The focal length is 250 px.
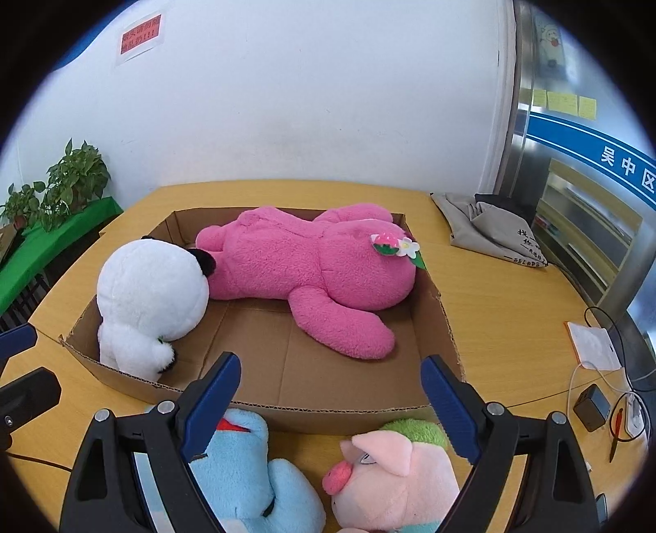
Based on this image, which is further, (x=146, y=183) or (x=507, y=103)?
(x=146, y=183)

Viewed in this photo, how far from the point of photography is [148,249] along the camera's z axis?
0.234m

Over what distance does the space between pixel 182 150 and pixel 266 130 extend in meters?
0.352

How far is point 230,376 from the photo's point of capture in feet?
0.324

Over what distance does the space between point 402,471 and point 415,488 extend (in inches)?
0.64

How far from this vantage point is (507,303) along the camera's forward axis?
39.2cm

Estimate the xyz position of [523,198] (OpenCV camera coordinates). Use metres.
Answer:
(0.727, -0.320, 0.699)

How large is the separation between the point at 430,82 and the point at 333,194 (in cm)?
53.0

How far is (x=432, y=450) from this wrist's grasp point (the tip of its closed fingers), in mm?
108

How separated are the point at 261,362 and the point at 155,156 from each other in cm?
99.6

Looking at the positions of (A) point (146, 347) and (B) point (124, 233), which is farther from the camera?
(B) point (124, 233)

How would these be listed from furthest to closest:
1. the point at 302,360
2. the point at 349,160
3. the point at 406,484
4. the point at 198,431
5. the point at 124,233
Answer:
1. the point at 349,160
2. the point at 124,233
3. the point at 302,360
4. the point at 406,484
5. the point at 198,431

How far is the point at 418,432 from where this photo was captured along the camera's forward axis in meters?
0.161

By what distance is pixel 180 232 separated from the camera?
0.440 meters

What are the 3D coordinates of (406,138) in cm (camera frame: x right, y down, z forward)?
(26.1, -49.3, 72.4)

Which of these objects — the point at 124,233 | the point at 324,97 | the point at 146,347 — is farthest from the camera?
the point at 324,97

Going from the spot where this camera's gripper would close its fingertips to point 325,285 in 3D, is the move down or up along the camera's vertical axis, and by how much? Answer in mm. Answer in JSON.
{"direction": "up", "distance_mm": 34}

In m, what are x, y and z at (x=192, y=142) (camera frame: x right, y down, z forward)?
(-0.514, -0.529, 0.732)

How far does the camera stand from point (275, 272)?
12.04 inches

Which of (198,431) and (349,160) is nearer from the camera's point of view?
(198,431)

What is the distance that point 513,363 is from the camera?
0.290 m

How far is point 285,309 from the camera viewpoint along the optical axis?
0.351m

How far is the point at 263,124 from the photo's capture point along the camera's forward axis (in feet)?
2.325

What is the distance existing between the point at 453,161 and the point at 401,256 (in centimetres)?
72.4

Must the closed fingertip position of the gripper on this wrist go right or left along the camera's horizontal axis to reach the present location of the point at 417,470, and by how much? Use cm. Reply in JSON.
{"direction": "right", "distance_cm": 5.7}

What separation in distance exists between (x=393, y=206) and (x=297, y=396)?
1.993 feet

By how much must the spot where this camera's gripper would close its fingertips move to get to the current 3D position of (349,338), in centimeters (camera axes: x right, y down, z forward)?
(2.2, 2.6, 15.4)
